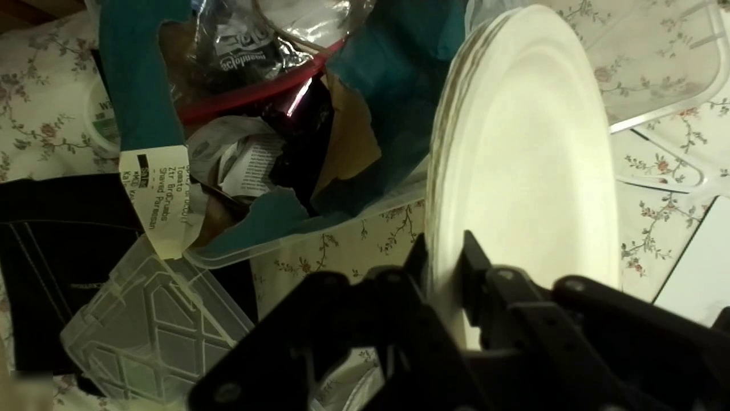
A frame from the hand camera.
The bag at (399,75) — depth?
13.3 inches.

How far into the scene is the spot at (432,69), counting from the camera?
12.5 inches.

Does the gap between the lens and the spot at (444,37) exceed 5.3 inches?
Yes.

